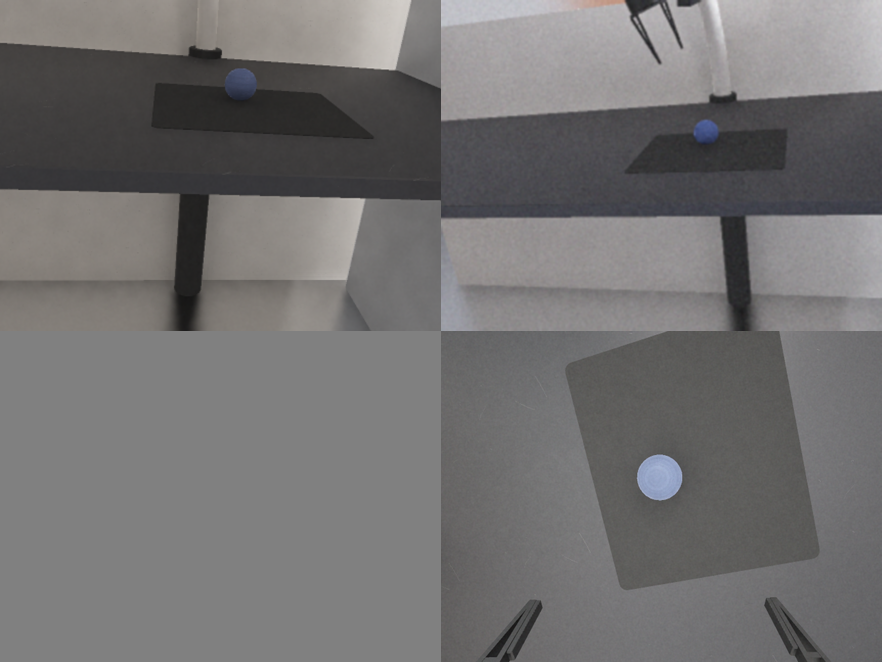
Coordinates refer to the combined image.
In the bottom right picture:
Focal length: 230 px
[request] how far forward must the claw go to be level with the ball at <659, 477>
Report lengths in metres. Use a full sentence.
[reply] The approach depth from the fingertips to the ball at <659, 477> is about 0.166 metres.
